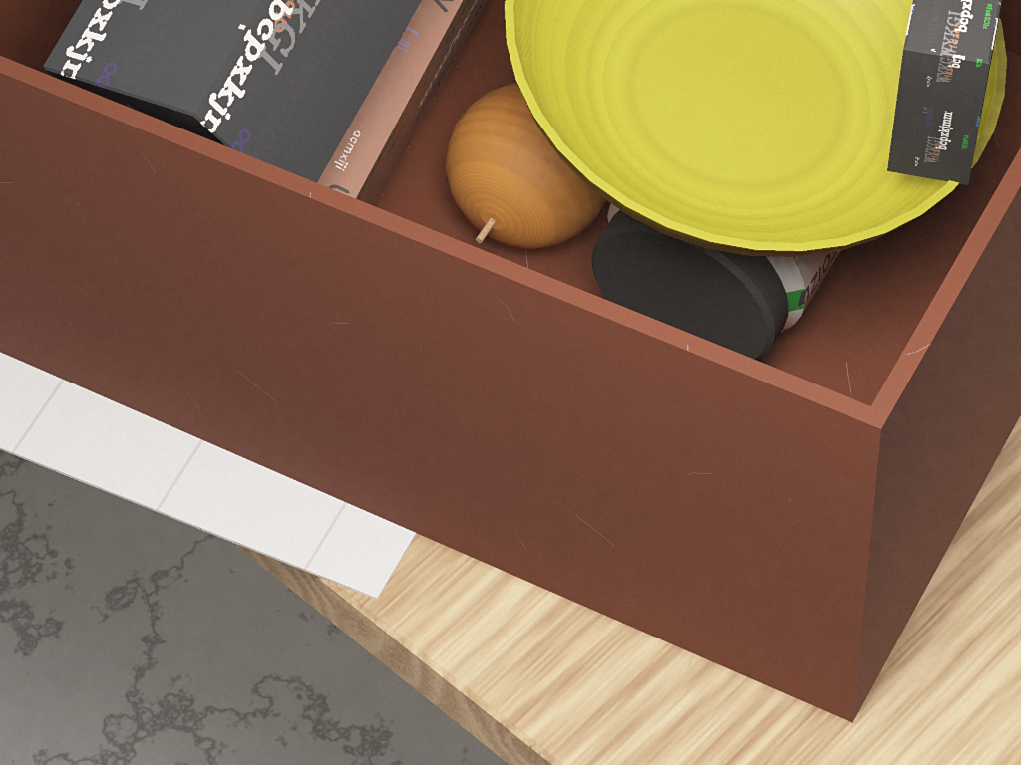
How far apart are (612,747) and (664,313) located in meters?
0.16

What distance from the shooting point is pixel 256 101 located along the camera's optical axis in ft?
3.49

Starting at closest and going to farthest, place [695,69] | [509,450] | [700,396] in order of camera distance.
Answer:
[700,396]
[509,450]
[695,69]

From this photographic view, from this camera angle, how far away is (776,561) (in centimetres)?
105.4

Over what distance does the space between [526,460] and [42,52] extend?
0.30m

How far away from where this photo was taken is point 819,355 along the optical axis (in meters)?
1.19

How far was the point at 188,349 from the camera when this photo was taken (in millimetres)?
1139

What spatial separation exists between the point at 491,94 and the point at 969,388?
0.746 feet

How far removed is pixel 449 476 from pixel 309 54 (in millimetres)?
150

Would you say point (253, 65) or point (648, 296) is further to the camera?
point (648, 296)

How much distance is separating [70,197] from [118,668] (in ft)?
2.71

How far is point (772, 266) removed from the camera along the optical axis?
1.14 meters

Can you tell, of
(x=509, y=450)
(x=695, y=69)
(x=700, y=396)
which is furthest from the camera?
(x=695, y=69)

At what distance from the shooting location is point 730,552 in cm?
106.4

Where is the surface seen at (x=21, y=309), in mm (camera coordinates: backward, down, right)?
(-1177, -26, -173)

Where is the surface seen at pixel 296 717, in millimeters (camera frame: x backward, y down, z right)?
(-1869, 188, -120)

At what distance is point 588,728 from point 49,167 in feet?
0.84

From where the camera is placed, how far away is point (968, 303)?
3.337 feet

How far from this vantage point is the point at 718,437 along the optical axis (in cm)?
101.7

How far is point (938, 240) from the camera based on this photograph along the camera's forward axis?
1222mm

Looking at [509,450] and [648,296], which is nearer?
[509,450]

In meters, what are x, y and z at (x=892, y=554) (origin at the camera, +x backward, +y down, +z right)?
(-1.059, 0.055, 0.121)
